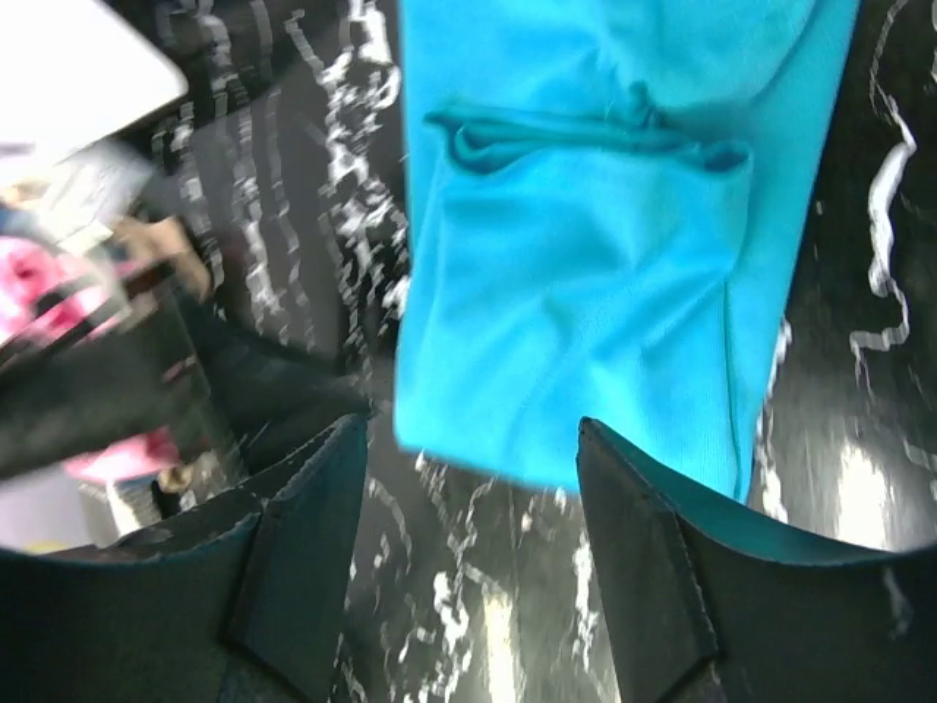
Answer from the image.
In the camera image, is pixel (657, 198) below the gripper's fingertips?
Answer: no
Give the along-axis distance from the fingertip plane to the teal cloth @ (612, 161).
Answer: 119 millimeters
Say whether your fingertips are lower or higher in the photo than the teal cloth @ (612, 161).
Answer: lower
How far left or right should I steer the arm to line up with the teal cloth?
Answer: right 56 millimeters
